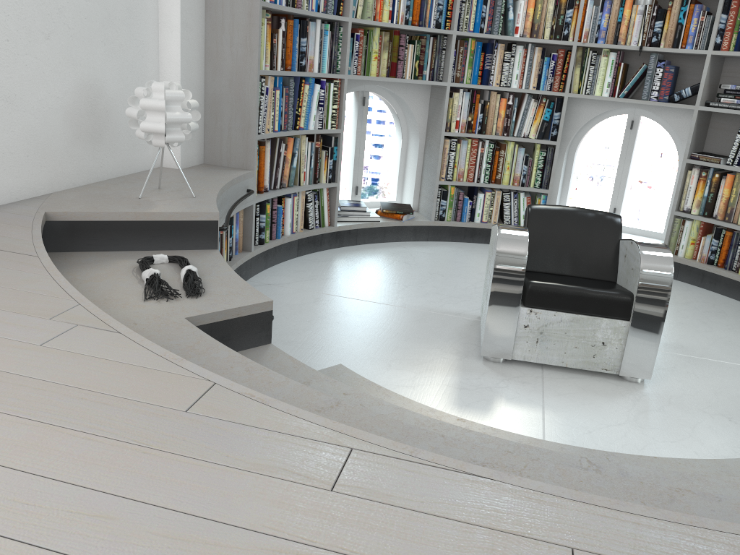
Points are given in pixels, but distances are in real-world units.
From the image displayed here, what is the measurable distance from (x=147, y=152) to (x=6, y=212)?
1161 millimetres

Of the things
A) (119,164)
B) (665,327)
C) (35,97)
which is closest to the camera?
(35,97)

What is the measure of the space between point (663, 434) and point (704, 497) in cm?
136

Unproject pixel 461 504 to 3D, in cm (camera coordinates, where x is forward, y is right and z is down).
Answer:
(107, 15, 41)

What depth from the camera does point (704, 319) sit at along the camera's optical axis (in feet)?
13.4

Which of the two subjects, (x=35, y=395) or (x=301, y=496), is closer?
(x=301, y=496)

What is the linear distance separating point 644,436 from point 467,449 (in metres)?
1.47

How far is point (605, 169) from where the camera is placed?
2813 centimetres

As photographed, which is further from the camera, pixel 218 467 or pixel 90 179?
pixel 90 179

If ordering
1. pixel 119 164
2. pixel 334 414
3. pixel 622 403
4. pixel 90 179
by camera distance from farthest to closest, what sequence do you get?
pixel 119 164 → pixel 90 179 → pixel 622 403 → pixel 334 414

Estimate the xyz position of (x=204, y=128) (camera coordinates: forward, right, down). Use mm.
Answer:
(3919, -1015, -791)

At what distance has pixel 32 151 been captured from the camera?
276cm

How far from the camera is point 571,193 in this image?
28384mm

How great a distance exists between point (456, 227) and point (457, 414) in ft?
9.25

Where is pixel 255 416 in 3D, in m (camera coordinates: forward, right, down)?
(1.27, -0.23, 0.31)

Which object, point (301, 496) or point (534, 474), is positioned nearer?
point (301, 496)

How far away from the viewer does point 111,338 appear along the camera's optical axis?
155 centimetres

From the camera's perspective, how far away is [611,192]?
93.0ft

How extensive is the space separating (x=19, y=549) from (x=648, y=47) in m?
4.98

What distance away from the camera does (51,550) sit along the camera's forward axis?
0.90 m

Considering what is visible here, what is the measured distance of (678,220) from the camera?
4824 millimetres

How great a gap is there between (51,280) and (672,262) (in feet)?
8.51

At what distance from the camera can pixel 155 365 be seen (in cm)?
144
